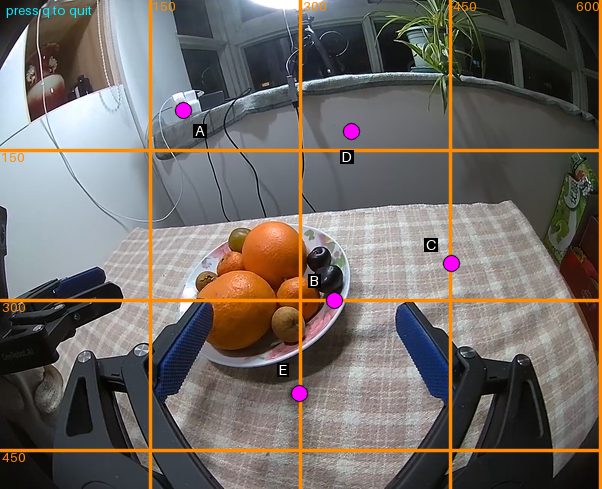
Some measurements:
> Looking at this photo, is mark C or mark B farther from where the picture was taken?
Mark C
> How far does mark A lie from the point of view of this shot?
Around 45.6 centimeters
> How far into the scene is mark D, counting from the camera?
Around 42.9 centimeters
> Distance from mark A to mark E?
Around 61.1 centimeters
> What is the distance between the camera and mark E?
Around 15.2 centimeters
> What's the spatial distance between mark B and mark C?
Around 14.3 centimeters
